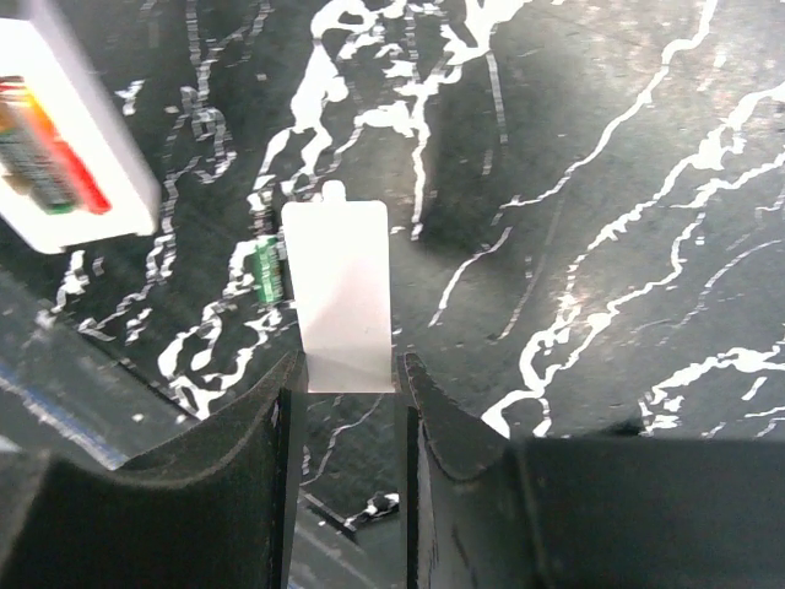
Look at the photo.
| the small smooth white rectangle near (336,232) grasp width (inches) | 0.9 |
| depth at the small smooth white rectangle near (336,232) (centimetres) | 12.3 |
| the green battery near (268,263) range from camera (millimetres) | 235 |
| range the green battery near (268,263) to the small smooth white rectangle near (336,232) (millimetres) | 119 |
